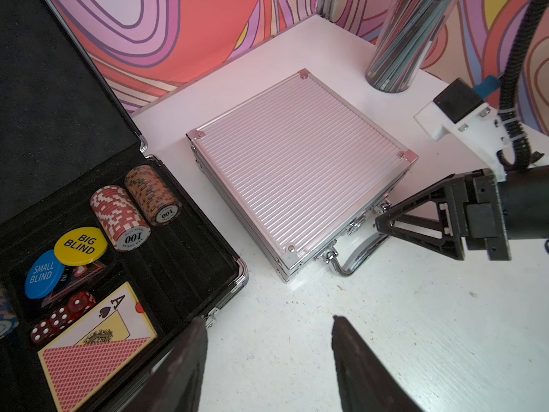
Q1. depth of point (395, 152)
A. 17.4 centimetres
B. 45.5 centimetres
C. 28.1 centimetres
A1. C

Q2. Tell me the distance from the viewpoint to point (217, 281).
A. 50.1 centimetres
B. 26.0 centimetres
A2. B

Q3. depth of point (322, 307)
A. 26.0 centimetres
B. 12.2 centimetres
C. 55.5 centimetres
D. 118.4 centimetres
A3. A

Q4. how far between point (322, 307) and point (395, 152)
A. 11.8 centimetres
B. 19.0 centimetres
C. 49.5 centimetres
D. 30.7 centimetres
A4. B

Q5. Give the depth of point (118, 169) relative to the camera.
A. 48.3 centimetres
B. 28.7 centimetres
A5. B

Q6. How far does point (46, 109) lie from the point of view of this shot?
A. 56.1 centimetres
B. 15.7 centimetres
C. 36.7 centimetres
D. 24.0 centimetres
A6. D

